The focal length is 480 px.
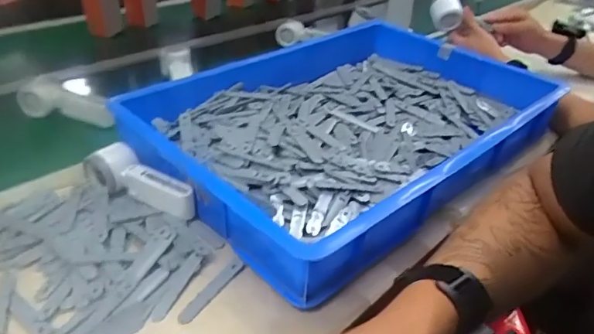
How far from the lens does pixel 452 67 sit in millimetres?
895

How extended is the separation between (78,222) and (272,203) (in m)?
0.234

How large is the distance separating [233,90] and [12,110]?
15.60 inches

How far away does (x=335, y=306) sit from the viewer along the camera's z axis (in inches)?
19.37

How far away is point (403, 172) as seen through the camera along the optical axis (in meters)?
0.634

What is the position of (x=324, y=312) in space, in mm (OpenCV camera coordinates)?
(28, 147, 484)

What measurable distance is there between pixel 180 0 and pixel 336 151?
3.277 ft

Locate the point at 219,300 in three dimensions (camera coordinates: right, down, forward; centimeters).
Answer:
(-7.9, 13.5, 48.6)

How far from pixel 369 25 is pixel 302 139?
408 mm

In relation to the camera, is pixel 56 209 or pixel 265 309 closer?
pixel 265 309

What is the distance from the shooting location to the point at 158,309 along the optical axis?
0.478m

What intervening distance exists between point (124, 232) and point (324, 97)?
1.321 ft

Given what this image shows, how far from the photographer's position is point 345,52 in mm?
941

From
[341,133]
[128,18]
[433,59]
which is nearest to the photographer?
[341,133]

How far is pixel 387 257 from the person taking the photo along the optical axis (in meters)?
0.549

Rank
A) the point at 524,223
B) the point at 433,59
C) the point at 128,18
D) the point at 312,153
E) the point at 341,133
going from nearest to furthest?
the point at 524,223, the point at 312,153, the point at 341,133, the point at 433,59, the point at 128,18

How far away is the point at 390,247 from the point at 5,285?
41.1cm

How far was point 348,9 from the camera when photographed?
58.67 inches

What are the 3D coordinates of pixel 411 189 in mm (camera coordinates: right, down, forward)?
(126, 24, 530)

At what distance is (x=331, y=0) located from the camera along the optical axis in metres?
1.858

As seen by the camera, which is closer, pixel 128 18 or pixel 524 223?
pixel 524 223

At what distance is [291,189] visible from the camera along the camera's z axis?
566mm

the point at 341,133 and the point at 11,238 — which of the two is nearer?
the point at 11,238
